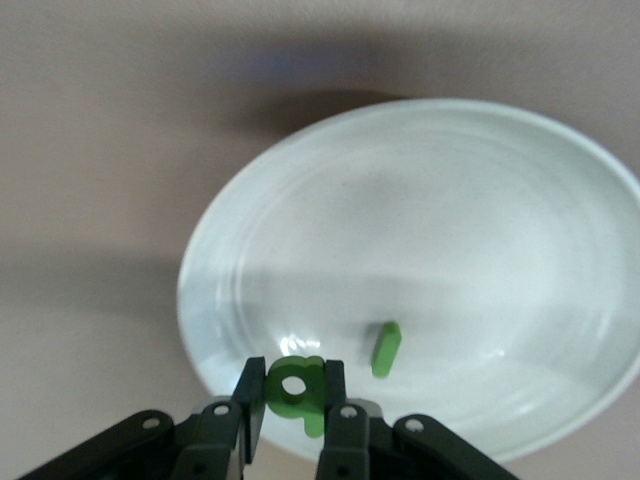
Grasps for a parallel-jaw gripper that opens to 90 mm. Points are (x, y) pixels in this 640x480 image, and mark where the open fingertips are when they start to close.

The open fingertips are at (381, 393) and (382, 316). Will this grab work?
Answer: No

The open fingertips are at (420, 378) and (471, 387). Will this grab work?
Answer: No

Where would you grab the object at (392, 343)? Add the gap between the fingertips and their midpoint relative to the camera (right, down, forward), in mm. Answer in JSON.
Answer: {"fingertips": [[353, 342], [416, 354]], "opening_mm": 32, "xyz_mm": [31, 54, 193]}

